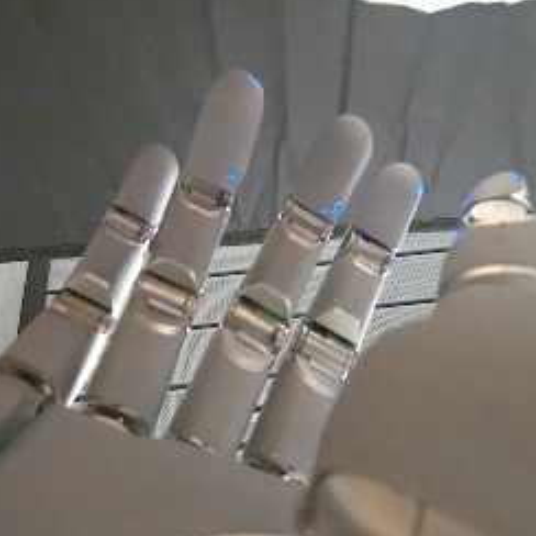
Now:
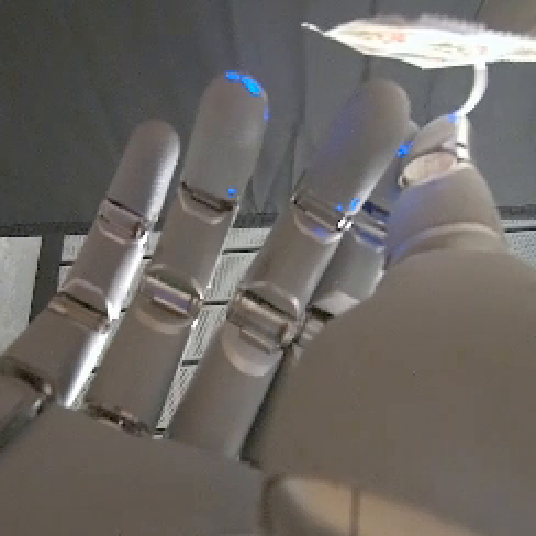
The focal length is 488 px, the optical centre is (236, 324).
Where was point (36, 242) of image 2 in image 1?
[22, 272]
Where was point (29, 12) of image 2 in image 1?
[16, 37]
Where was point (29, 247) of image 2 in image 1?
[15, 277]
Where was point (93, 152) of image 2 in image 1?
[80, 174]
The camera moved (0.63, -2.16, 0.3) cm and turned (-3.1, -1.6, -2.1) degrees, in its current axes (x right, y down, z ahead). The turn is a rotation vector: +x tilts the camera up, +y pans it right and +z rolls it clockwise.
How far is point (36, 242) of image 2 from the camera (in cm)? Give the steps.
Match in image 1: (22, 272)
Lens distortion: small, but non-square pixels can throw off triangulation
Depth by eye ≈ 166.9 cm
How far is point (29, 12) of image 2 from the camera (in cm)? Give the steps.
Match in image 1: (16, 37)
Lens distortion: small, but non-square pixels can throw off triangulation
Depth by eye ≈ 57.5 cm
